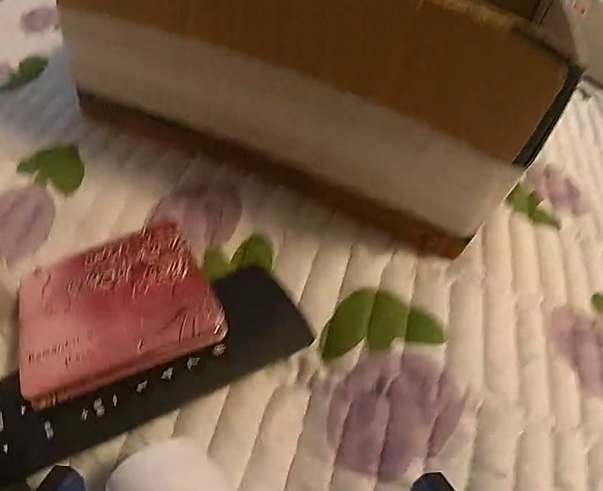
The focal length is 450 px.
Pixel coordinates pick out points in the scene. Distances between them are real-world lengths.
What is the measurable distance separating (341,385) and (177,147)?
5.55 inches

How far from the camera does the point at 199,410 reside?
14.3cm

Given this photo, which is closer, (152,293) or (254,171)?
(152,293)

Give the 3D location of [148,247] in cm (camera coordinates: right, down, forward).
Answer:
(-5.8, 0.0, 16.7)

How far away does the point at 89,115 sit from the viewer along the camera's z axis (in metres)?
0.227

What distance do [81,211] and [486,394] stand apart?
184 millimetres

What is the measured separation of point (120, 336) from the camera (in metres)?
0.133

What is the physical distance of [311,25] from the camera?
14.1 centimetres

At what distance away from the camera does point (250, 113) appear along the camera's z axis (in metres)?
0.180

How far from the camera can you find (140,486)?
10.6cm

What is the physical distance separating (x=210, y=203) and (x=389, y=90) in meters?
0.094

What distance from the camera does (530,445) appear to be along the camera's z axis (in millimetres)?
128

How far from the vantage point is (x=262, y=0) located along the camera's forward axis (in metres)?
0.140

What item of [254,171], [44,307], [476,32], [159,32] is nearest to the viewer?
[476,32]

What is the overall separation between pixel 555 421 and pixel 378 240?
10.5 centimetres

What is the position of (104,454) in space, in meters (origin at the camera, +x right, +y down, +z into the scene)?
(-0.067, 0.069, 0.130)

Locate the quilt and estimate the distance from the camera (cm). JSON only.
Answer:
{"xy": [506, 326], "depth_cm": 16.7}
